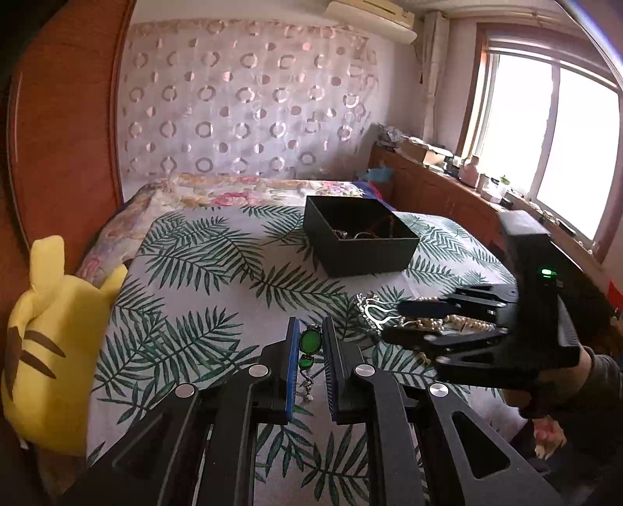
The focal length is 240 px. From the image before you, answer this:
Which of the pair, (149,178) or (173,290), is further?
(149,178)

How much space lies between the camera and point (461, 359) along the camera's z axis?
5.05 inches

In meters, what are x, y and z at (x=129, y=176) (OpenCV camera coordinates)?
(-1.622, -0.782, 1.569)

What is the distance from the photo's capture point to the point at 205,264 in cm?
27.9

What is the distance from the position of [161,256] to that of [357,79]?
89.02 inches

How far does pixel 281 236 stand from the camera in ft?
1.163

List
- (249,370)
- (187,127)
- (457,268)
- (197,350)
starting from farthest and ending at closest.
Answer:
(187,127)
(457,268)
(197,350)
(249,370)

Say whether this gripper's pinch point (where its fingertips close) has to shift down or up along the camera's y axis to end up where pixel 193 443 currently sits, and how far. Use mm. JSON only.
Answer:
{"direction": "down", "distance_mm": 18}

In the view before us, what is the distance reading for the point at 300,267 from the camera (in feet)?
0.997

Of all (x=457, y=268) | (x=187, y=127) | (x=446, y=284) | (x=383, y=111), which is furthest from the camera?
(x=383, y=111)

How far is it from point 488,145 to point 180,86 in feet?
8.599

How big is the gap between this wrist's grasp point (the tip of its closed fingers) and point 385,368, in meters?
0.117

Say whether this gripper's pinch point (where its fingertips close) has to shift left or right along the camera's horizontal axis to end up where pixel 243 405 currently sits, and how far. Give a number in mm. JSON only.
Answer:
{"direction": "left", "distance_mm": 20}

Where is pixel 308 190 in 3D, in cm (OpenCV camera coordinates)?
(-1.4, -43.4, 135.6)

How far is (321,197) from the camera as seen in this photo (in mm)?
355

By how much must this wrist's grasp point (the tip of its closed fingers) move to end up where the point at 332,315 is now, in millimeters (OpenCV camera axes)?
(23, 19, 117)

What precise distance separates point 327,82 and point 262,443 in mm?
2283

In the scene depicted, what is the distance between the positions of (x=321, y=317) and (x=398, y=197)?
75.65 inches

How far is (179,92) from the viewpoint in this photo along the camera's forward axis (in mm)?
1334

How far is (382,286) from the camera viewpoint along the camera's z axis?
29.8 centimetres

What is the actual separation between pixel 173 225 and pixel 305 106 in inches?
75.63

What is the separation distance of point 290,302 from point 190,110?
2018 millimetres

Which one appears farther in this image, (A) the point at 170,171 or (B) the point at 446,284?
(A) the point at 170,171

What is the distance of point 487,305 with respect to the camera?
169 millimetres

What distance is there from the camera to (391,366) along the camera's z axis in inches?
8.04

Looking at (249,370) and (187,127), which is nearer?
(249,370)

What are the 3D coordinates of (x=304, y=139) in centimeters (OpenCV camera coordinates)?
(-6.3, -111.5, 193.8)
